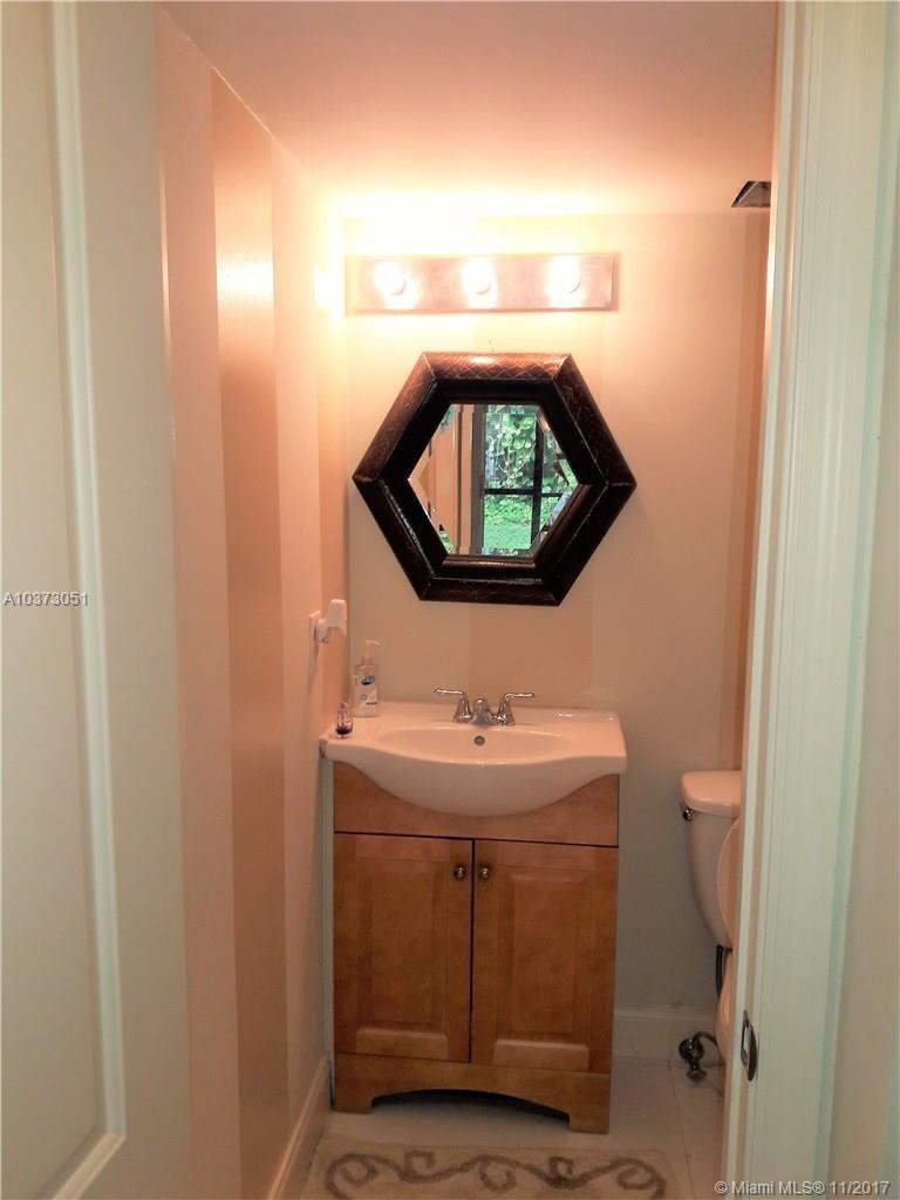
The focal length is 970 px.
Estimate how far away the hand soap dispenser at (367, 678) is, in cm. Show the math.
Endpoints: (366, 640), (366, 716)
Actual size ≈ 17.4 cm
Size in the image = 716 − 640 = 76 px
Distance = focal length × actual size / size in the image = 970 × 17.4 / 76 = 222.1 cm
